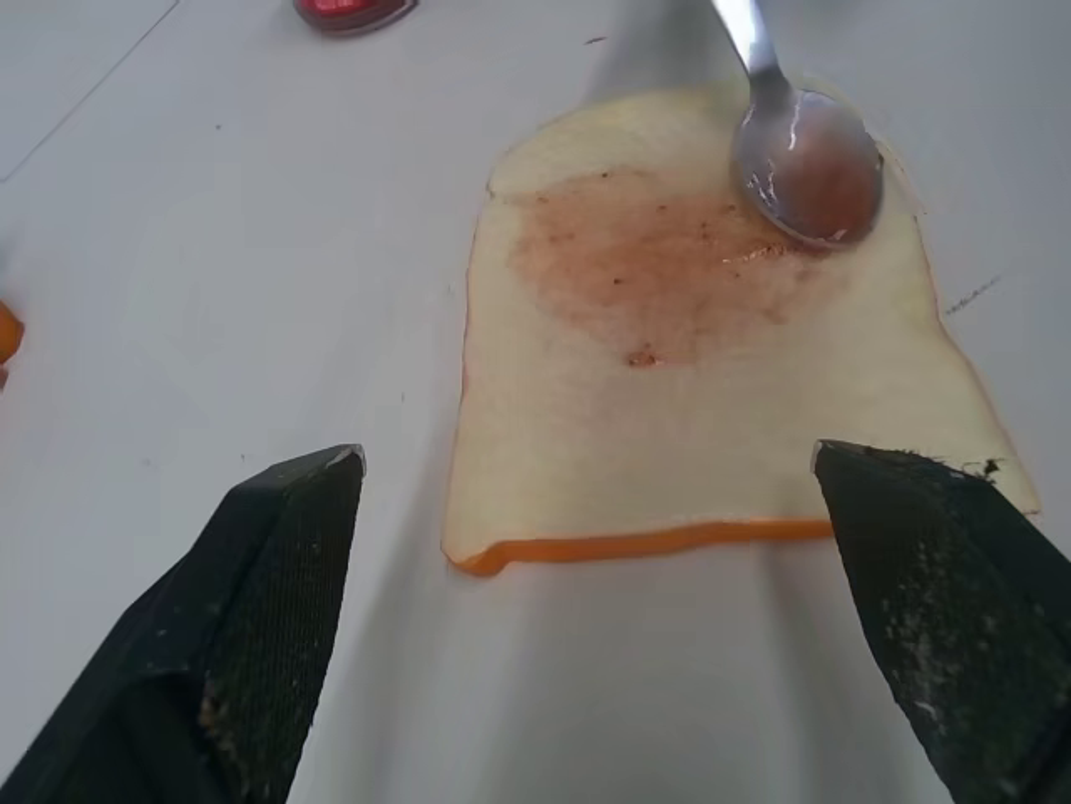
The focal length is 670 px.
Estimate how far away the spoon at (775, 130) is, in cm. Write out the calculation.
Real size: about 2.7 cm
Endpoints: (733, 168), (818, 93)
Size in pixels = sqrt((818 - 733)^2 + (168 - 93)^2) = 113 px
Distance from the camera = focal length * real size / size in pixels = 670 * 2.7 / 113 = 16.0 cm
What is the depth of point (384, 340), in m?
0.18
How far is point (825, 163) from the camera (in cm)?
14.9
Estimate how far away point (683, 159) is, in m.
0.17
